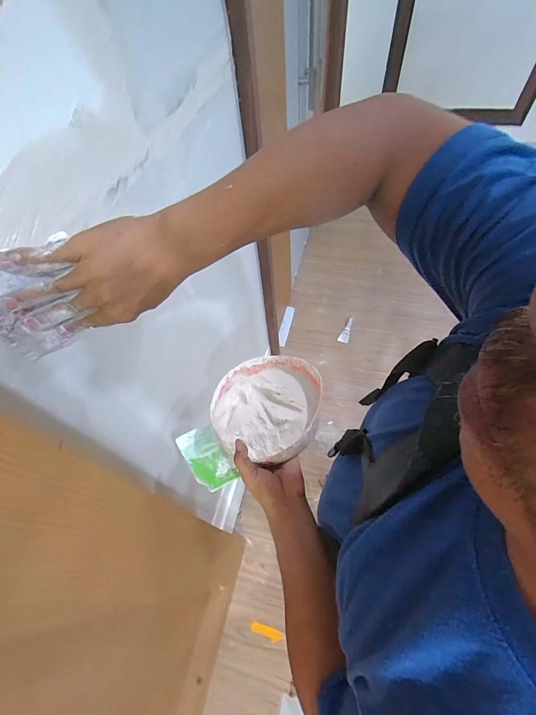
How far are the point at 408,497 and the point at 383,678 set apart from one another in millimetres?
109

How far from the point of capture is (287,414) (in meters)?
0.584

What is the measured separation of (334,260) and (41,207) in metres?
1.890

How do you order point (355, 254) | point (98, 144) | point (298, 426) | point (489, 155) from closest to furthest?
point (489, 155), point (98, 144), point (298, 426), point (355, 254)

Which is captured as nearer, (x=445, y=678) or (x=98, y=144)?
(x=445, y=678)

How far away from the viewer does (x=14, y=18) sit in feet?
0.877

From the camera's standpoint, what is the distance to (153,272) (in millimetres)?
283

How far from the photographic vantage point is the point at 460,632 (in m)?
0.171

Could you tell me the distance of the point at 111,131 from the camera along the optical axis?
380 millimetres

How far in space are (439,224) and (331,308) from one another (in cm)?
167.6

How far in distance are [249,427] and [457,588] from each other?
426 mm

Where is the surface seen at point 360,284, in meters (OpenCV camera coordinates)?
(0.582, -0.461, 2.001)

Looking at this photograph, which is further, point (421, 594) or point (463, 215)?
point (463, 215)

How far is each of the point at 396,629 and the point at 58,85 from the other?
54.2cm

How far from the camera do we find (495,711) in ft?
0.502

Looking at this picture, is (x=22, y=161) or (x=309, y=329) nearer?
(x=22, y=161)

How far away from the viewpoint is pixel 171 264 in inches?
11.44

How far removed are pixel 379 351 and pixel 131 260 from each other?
1.676 meters

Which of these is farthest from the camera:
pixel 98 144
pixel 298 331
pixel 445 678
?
pixel 298 331

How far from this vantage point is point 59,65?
1.014 ft

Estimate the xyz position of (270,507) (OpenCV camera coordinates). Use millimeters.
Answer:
(4, 222, 470)

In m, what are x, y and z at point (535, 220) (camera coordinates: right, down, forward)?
(0.180, -0.092, 0.213)

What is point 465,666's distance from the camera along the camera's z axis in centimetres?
16.6
